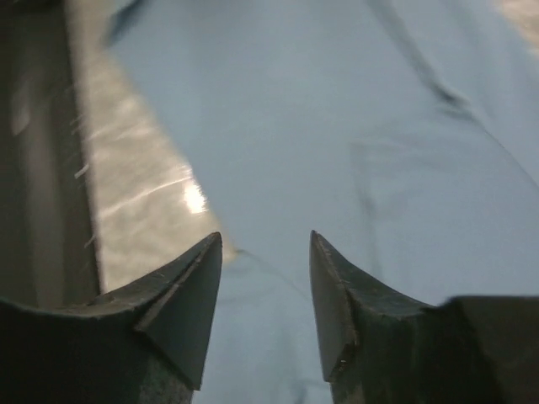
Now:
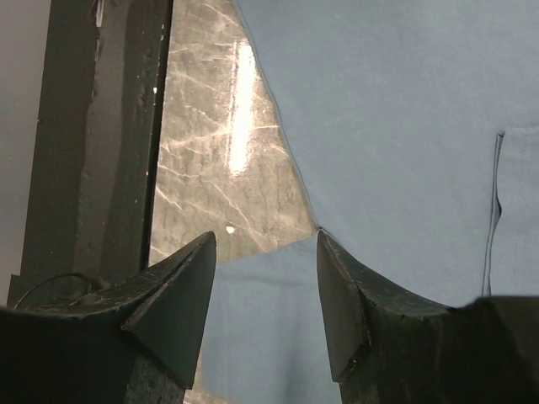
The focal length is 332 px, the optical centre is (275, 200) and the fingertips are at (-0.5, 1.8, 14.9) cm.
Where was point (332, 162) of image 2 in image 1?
[240, 196]
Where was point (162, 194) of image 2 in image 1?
[108, 254]
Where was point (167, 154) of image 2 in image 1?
[106, 218]
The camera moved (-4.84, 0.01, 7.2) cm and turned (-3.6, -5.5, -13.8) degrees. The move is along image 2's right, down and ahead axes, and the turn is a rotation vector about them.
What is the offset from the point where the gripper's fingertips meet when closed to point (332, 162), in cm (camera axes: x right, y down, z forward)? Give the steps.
Match in image 1: (240, 196)
Lens distortion: small
With the camera's turn undone = (240, 196) rotated by (3.6, 5.5, 13.8) degrees = (276, 171)
Shift in x = 276 − 332 = -56 px
Pixels from centre = 276 − 275 = 1 px
Depth = (focal length × move right − pixels from centre × move ahead) / shift = (332 × (-4.84) − 1 × 7.2) / (-56) = (-1606.88 − 7.2) / (-56) = -1614.08 / (-56) = 28.8 cm
Right of the camera = (x − centre x) × depth / focal length = (332 − 275) × 28.8 / 332 = 4.9 cm
Down from the camera = (y − centre y) × depth / focal length = (162 − 200) × 28.8 / 332 = -3.3 cm
Offset = (right, down, depth) − fingertips = (4.9, -3.3, 28.8) − (-0.5, 1.8, 14.9) = (5.4, -5.1, 13.9) cm
If I closed now, would that point be between the fingertips? no
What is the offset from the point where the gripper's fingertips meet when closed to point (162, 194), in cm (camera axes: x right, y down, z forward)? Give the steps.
Match in image 1: (108, 254)
Lens distortion: small, but there's too little parallax to triangulate reliably
Depth ≈ 30.1 cm
Right of the camera ≈ -10.4 cm
Down from the camera ≈ -0.6 cm
Offset = (right, down, depth) − fingertips = (-10.4, -0.6, 30.1) − (-0.5, 1.8, 14.9) = (-9.9, -2.4, 15.2) cm
If I closed now, would that point be between the fingertips? no
